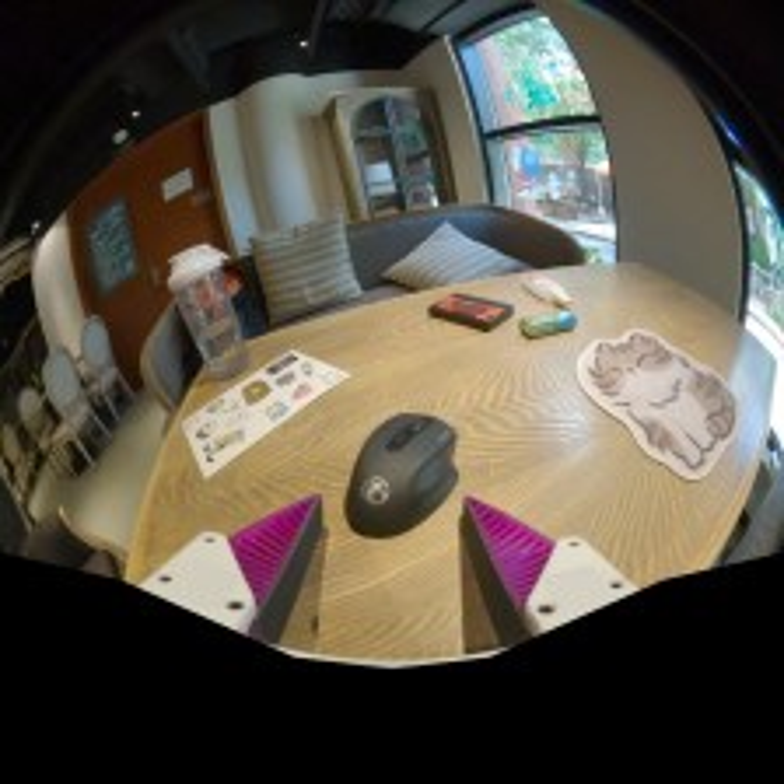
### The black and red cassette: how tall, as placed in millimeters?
18

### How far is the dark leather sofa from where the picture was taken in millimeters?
986

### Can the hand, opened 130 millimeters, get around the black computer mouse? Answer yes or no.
Yes.

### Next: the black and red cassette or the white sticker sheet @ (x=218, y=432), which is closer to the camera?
white sticker sheet

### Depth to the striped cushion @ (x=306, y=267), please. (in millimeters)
1210

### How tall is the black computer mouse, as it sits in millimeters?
38

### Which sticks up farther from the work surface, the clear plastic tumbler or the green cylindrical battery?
clear plastic tumbler

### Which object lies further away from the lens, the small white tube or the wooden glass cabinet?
wooden glass cabinet

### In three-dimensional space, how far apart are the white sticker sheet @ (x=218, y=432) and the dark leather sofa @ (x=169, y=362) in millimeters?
944

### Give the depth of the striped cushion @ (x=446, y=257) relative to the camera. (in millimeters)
1226

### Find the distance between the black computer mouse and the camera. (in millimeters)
213

